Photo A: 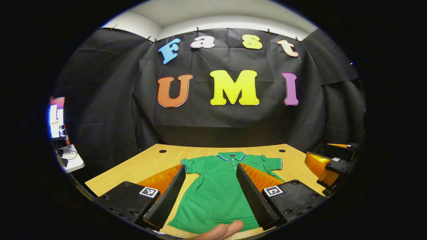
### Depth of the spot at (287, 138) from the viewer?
Close to 26.6 inches.

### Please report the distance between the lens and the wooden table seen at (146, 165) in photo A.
Roughly 17.1 inches.

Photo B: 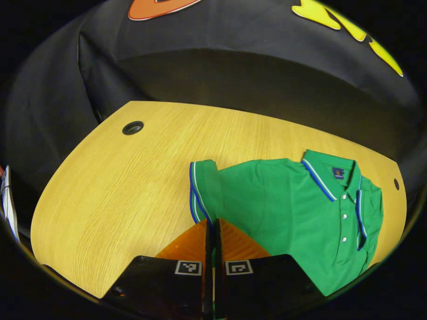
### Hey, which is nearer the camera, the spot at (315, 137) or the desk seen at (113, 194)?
The nearer one is the desk seen at (113, 194).

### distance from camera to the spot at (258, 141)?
The depth is 9.9 inches.

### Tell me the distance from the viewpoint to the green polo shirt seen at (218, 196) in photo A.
The camera is 10.8 inches from the green polo shirt seen at (218, 196) in photo A.

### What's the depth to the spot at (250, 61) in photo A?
Somewhere near 26.3 inches.

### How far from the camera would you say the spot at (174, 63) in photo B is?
I'd say 9.9 inches.

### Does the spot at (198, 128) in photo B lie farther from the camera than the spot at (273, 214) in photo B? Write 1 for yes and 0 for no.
1

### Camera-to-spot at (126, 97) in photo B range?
15.1 inches from the camera.

